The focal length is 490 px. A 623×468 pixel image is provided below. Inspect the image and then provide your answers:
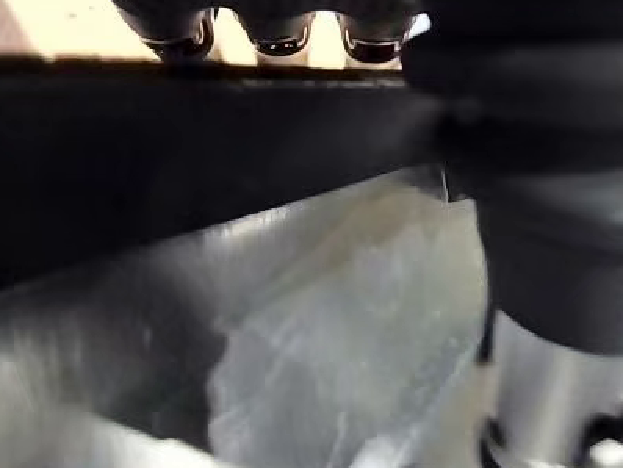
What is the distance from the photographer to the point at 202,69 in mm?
117

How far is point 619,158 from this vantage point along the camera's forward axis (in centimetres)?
5.5

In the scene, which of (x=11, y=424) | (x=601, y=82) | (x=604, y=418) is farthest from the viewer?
(x=11, y=424)

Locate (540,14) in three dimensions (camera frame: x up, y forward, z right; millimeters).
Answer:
(22, 51, 23)

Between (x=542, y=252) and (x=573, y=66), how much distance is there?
0.083ft

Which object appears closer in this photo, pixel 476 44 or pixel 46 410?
pixel 476 44

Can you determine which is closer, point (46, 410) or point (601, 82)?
point (601, 82)

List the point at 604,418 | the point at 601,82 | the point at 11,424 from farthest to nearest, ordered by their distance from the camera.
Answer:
the point at 11,424, the point at 604,418, the point at 601,82

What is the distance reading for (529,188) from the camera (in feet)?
0.20

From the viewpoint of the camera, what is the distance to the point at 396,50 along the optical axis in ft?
0.43

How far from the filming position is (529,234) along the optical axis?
0.07m

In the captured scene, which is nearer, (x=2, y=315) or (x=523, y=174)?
(x=523, y=174)

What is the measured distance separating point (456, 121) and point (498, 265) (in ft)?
0.08

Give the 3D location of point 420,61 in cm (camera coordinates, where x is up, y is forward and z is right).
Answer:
(2.3, 6.6, 1.4)

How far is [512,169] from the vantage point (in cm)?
6.1

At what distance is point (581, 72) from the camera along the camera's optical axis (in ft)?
0.17

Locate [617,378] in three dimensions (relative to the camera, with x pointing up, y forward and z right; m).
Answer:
(-0.023, 0.075, 0.048)

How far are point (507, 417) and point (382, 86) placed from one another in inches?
3.85

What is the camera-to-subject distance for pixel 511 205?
0.06 m

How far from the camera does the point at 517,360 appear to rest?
83 millimetres

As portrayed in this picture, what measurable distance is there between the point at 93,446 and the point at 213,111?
0.10 m
